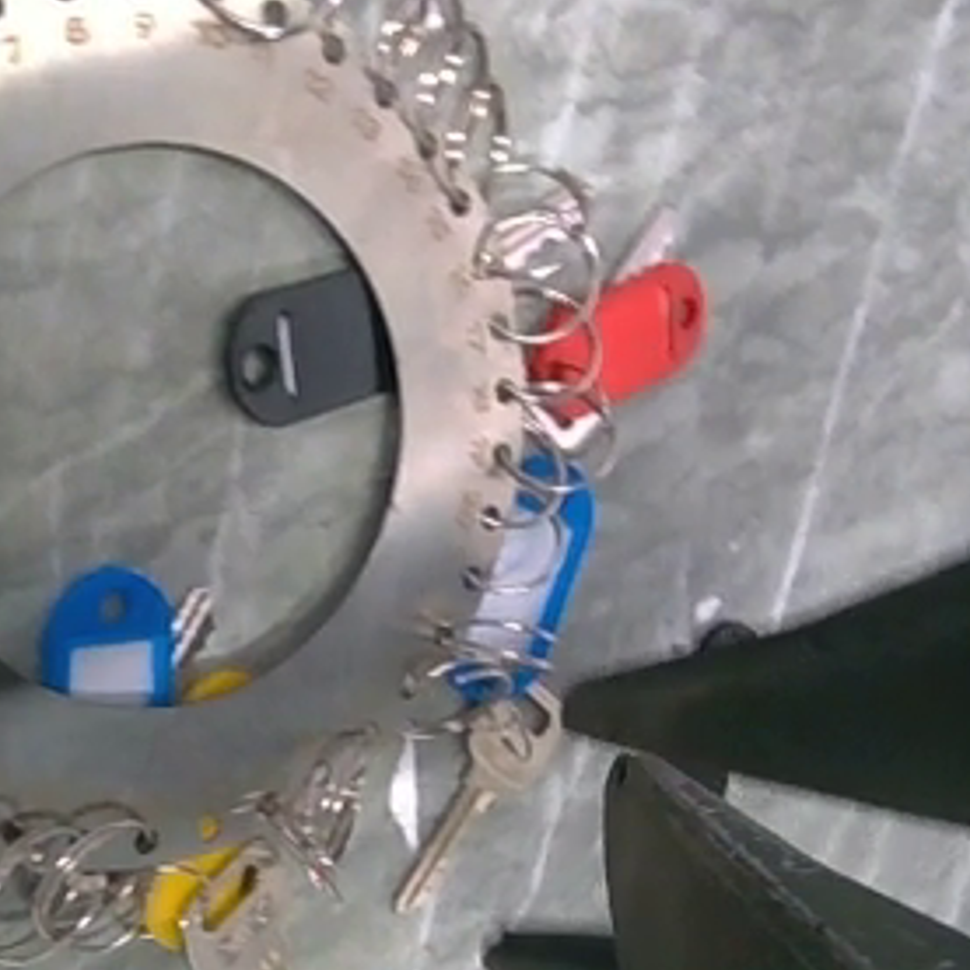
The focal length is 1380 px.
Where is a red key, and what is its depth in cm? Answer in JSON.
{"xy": [653, 313], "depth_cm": 27.1}
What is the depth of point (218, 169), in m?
0.214
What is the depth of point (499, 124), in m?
0.243
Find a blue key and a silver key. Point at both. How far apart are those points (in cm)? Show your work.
Blue key: at (106, 635), depth ≈ 21.7 cm
Silver key: at (239, 954), depth ≈ 24.8 cm
Difference in the image plane ≈ 6.1 cm
Depth difference = 24.8 - 21.7 = 3.1 cm
Straight-line distance = √(difference in the image plane² + depth difference²) = √(6.1² + 3.1²) = 6.8 cm
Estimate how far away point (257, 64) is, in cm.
21.2
